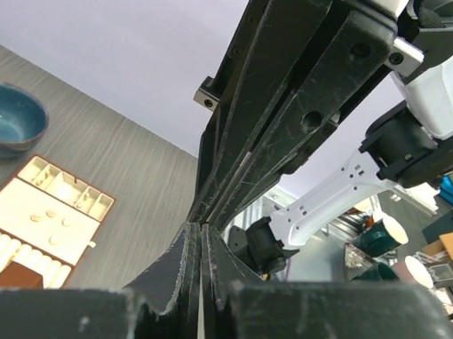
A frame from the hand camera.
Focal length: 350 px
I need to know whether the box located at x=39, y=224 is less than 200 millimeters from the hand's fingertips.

no

